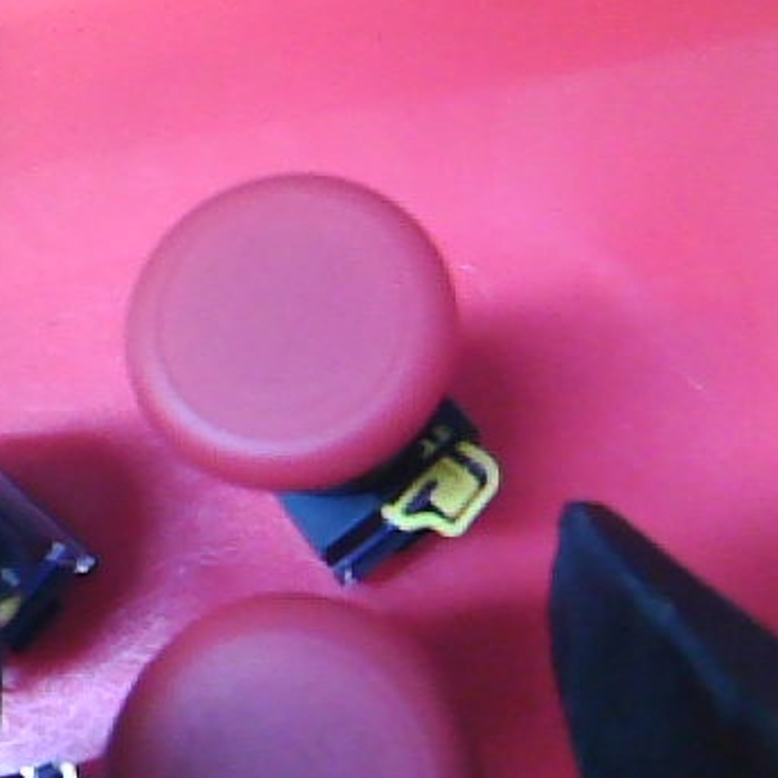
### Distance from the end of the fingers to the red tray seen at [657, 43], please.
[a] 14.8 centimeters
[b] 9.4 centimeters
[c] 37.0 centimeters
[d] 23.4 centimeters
a

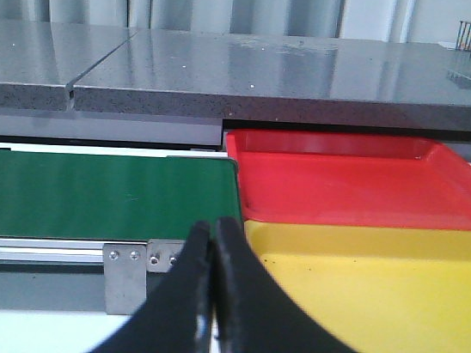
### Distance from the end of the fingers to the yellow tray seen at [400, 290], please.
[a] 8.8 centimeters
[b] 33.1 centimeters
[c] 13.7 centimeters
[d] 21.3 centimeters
b

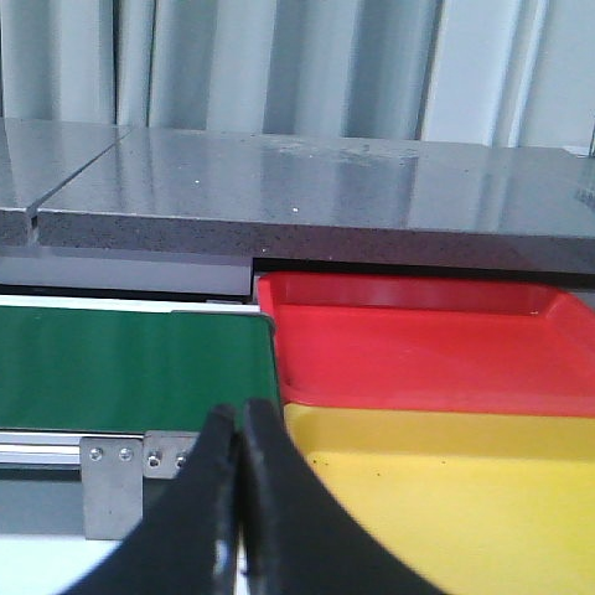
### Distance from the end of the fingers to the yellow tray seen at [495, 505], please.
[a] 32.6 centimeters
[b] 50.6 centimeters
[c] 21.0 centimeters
a

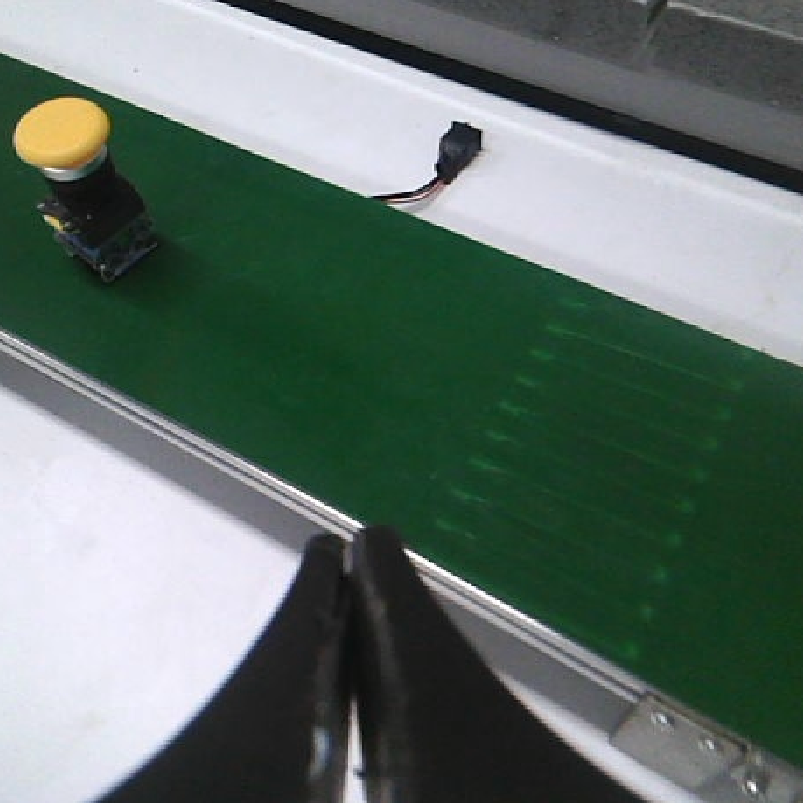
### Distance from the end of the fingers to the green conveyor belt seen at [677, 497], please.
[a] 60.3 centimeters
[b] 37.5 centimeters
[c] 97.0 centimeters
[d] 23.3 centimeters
d

